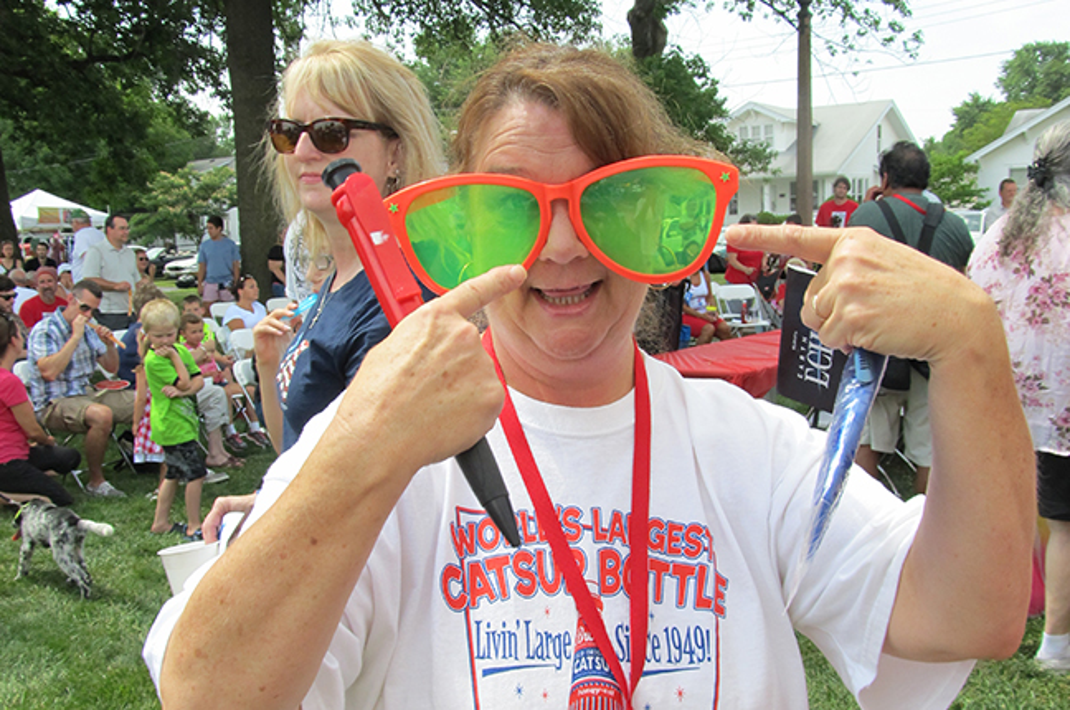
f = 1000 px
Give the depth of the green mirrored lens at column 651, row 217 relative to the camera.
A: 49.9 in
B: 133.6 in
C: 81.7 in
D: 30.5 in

D

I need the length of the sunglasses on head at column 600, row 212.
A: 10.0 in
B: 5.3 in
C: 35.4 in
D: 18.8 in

A

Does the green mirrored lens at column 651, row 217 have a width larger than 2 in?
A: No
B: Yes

B

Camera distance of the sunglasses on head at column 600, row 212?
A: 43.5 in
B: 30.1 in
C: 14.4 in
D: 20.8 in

B

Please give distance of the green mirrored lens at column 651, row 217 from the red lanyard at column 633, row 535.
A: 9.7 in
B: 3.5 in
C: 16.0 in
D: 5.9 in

A

